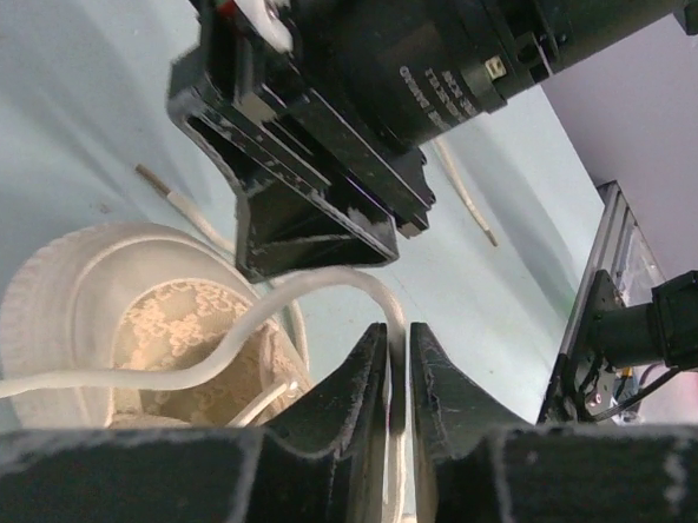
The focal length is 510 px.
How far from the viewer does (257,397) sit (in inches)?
7.93

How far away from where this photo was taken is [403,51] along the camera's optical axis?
139mm

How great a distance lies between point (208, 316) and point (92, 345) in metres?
0.041

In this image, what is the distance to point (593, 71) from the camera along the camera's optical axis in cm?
65.4

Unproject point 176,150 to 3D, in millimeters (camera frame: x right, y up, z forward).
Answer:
(-87, 57, 270)

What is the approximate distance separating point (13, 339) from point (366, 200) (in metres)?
0.131

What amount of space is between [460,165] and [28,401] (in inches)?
14.25

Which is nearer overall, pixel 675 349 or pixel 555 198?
pixel 675 349

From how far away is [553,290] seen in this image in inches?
19.81

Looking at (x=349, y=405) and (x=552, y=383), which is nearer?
(x=349, y=405)

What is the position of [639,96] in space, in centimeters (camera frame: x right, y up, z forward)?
(39.0, 22.3, 64.2)

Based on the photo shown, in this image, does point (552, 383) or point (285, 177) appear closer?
point (285, 177)

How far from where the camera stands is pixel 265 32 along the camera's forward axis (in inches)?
5.00

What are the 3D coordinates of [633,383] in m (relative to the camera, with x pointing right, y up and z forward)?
(0.326, -0.140, 0.544)

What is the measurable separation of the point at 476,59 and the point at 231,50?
0.217 feet

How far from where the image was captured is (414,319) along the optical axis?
1.153ft

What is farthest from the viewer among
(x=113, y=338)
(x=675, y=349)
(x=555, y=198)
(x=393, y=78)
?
(x=555, y=198)

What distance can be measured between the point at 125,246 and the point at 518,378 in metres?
0.335

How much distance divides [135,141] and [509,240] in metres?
0.336

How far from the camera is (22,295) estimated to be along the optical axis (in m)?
0.191

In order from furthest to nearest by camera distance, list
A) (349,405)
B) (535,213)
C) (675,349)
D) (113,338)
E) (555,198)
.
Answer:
(555,198) → (535,213) → (675,349) → (113,338) → (349,405)

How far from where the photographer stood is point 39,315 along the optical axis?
7.04 inches

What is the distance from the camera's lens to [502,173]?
499 millimetres
